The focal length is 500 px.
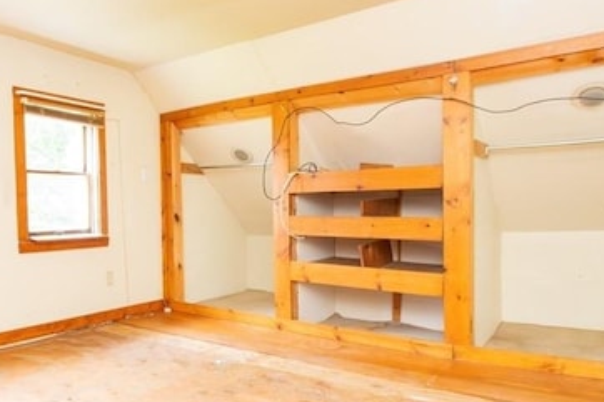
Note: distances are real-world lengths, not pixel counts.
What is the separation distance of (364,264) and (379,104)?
1152 millimetres

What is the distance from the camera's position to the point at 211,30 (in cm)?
343

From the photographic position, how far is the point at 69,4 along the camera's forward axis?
285 centimetres

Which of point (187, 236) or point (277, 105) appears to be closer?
point (277, 105)

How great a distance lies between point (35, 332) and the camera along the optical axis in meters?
3.34

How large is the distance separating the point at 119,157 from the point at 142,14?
56.9 inches

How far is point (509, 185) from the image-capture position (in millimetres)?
3939

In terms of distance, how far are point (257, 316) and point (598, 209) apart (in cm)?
256

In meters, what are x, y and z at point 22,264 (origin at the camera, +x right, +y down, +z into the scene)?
(-2.02, 0.45, 3.29)

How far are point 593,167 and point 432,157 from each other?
99 centimetres

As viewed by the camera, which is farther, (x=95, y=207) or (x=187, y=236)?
(x=187, y=236)

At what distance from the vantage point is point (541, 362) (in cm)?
305

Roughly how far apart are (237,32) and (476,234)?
209 centimetres

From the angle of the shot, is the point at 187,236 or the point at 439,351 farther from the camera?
the point at 187,236

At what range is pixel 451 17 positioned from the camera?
3141 mm

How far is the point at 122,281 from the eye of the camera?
13.5ft

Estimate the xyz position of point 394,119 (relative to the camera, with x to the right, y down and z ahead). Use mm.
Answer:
(629, -574, 3803)

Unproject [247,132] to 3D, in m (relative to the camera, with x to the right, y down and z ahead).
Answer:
(-0.49, -0.59, 4.35)

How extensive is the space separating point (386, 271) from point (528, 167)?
1212 mm

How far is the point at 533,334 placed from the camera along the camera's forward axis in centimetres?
397

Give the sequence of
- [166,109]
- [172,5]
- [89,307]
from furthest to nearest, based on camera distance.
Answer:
[166,109] > [89,307] > [172,5]

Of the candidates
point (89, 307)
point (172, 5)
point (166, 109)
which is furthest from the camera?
point (166, 109)

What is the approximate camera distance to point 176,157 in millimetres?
4595
